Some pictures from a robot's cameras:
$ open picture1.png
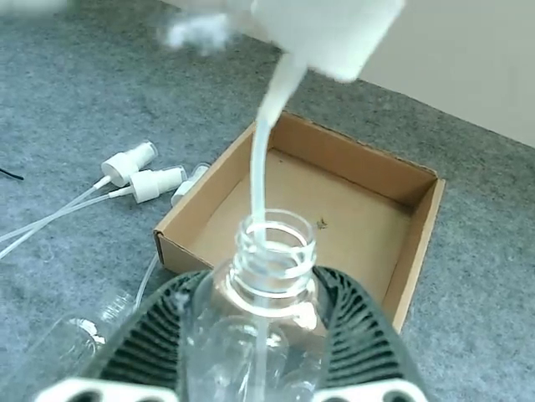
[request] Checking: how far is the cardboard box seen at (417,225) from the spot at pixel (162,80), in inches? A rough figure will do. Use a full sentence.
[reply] The distance separating the cardboard box seen at (417,225) and the spot at pixel (162,80) is roughly 11 inches.
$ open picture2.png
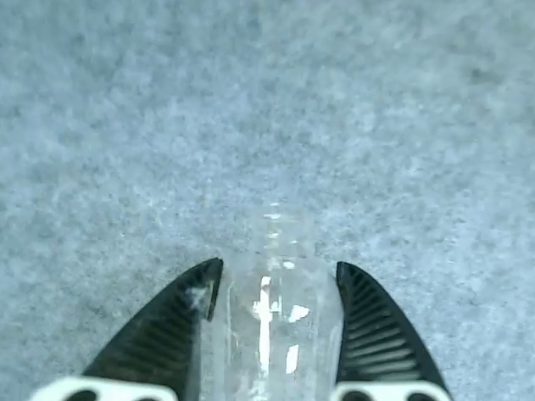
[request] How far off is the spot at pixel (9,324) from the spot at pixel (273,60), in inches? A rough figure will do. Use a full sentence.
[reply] The distance from the spot at pixel (273,60) to the spot at pixel (9,324) is 6 inches.
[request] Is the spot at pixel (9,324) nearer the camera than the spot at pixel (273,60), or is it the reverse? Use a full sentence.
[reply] Between the spot at pixel (9,324) and the spot at pixel (273,60), the lens is nearest to the spot at pixel (273,60).
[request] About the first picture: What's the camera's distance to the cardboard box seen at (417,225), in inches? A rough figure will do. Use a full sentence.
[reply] The cardboard box seen at (417,225) appears at a camera distance of 11 inches.
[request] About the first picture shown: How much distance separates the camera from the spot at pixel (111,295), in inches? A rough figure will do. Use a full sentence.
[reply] The scene depth at the spot at pixel (111,295) is 9 inches.
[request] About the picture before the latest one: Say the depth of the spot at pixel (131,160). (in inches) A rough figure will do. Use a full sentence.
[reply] The spot at pixel (131,160) has a depth from the camera of 12 inches.
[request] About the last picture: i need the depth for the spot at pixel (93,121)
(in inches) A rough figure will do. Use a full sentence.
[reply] The scene depth at the spot at pixel (93,121) is 5 inches.
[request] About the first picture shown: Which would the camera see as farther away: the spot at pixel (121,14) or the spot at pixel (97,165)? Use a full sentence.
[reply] Between the spot at pixel (121,14) and the spot at pixel (97,165), the greater distance from the camera belongs to the spot at pixel (121,14).
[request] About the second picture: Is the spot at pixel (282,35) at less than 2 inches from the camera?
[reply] No.
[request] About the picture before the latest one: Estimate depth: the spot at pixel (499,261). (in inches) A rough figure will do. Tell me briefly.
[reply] The spot at pixel (499,261) sits 12 inches from the camera.
